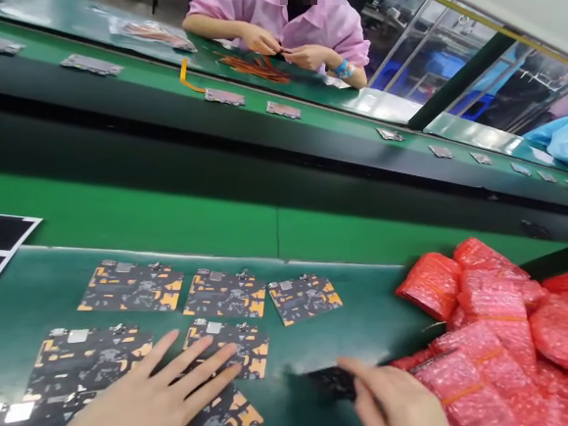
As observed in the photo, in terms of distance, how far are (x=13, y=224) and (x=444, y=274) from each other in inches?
23.71

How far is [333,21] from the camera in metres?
0.946

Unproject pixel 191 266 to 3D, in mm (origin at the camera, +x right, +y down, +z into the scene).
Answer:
(-118, 90, 431)

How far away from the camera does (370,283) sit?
19.51 inches

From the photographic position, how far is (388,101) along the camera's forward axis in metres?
2.734

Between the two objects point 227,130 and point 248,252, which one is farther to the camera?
point 227,130

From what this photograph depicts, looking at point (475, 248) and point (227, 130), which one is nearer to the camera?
point (475, 248)

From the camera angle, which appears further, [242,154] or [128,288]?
[242,154]

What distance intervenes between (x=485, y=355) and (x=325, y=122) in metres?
0.748

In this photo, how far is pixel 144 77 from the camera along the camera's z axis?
0.710 metres

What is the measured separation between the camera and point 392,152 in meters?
0.912

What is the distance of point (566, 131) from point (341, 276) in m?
1.749

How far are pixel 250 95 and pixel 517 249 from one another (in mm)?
827

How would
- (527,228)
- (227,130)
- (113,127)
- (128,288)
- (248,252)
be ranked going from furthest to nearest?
(527,228) → (227,130) → (113,127) → (248,252) → (128,288)

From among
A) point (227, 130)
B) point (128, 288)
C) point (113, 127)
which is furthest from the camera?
point (227, 130)

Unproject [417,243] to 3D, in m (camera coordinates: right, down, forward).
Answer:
(0.277, 0.083, 0.620)

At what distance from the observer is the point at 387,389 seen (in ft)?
0.902

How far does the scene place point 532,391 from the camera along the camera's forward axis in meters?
0.357

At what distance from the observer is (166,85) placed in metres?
0.715

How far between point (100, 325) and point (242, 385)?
17.2 cm

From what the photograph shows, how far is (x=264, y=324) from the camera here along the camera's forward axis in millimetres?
407

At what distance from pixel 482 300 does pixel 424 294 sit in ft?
0.263

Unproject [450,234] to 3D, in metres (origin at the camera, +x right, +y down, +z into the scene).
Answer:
(0.382, 0.066, 0.673)
